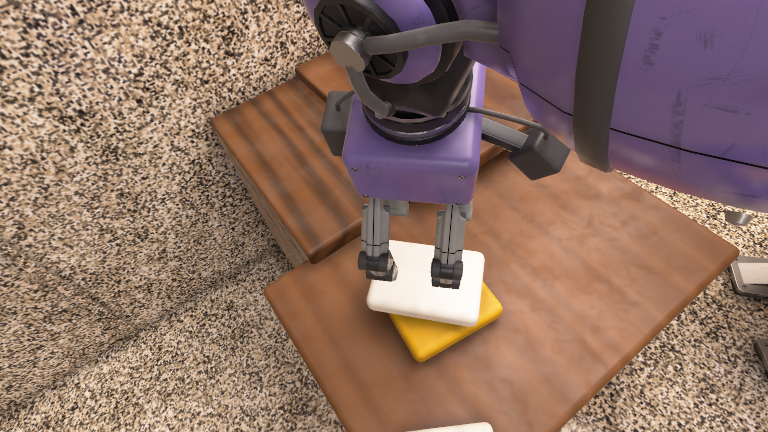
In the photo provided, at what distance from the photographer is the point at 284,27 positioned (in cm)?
78.8

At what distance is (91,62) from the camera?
64.1 centimetres

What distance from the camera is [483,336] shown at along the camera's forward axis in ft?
1.743

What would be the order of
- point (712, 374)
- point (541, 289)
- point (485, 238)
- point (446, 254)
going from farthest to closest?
1. point (712, 374)
2. point (485, 238)
3. point (541, 289)
4. point (446, 254)

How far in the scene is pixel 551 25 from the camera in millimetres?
99

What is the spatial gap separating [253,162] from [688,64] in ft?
2.326

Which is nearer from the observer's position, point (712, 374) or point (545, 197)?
point (545, 197)

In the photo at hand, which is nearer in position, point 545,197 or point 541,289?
point 541,289

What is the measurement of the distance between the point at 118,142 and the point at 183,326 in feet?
1.692

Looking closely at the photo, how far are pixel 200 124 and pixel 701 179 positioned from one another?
2.776 ft

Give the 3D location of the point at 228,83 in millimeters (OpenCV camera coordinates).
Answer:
(-295, -251, 791)

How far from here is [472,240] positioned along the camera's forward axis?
2.030 feet

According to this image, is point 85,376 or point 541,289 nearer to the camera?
point 541,289

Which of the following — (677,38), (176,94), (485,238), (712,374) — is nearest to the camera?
(677,38)

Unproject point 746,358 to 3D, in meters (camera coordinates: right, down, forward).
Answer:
(0.754, 0.296, 0.867)

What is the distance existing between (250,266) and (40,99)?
0.616 m

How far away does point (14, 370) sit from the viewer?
906 mm

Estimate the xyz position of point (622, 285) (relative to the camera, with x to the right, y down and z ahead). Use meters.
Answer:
(0.315, 0.092, 0.552)

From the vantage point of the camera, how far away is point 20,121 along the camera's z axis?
2.080ft

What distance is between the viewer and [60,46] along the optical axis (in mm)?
607

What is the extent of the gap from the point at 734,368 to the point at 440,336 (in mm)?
759

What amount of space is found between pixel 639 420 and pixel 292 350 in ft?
2.433

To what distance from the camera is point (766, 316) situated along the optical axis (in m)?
0.913
